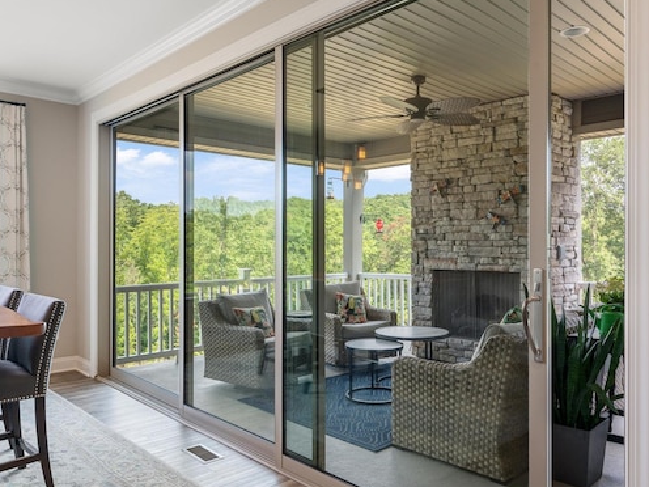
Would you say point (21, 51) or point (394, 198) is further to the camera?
point (21, 51)

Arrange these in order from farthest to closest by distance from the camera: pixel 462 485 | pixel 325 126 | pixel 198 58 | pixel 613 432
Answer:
pixel 198 58 > pixel 325 126 > pixel 462 485 > pixel 613 432

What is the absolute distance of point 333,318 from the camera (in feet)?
8.96

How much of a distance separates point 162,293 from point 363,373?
8.39 feet

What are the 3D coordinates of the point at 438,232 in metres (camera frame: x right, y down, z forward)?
(0.48, -0.05, 2.16)

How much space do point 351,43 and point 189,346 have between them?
2461mm

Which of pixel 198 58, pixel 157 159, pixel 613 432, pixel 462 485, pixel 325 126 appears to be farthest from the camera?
pixel 157 159

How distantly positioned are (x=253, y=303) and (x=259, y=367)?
400 millimetres

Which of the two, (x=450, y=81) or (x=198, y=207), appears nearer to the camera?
(x=450, y=81)

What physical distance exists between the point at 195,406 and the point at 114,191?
93.8 inches

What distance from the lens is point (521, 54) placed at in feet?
6.31

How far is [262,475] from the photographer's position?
9.44 ft

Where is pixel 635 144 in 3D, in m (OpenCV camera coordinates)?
(0.95, -0.30, 1.58)

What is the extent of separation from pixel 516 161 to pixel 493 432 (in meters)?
1.04

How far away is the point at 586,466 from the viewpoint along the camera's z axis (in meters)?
1.83

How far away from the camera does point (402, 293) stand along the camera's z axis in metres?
2.32

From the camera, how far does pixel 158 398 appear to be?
4274 millimetres

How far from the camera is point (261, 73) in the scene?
3.26 metres

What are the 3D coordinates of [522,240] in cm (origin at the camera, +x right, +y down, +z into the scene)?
(73, -1, 191)

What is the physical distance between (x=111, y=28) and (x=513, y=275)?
332 cm

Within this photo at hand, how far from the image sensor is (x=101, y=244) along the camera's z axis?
16.6 feet

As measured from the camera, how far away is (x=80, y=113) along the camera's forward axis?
5477 mm

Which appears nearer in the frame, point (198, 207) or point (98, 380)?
point (198, 207)
